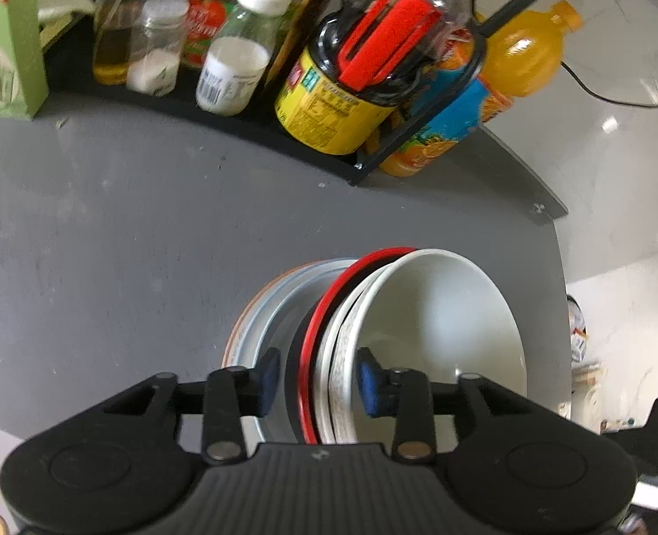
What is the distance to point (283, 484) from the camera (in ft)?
0.157

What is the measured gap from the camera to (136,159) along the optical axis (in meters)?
0.235

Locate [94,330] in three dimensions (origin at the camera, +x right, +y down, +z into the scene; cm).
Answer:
(-16.4, 4.3, 17.9)

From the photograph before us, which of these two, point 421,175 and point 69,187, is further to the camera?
point 421,175

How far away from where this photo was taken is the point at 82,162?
20.8cm

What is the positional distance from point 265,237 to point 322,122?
118mm

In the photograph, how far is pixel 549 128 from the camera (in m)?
0.443

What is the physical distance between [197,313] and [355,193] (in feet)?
0.671

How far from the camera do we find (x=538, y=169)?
1.760 ft

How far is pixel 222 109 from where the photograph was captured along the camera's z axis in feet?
0.909

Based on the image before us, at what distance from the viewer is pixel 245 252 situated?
258mm

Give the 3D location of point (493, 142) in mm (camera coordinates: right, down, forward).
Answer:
(290, -222, 488)

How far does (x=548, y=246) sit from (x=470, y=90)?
490 millimetres

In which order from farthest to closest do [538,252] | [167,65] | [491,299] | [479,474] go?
[538,252] → [167,65] → [491,299] → [479,474]

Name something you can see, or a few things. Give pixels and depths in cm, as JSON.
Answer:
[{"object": "grey tabletop", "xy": [105, 231], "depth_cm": 20.5}]

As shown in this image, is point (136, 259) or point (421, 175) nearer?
point (136, 259)

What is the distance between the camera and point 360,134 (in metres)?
0.293

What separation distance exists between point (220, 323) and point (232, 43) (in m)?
0.232
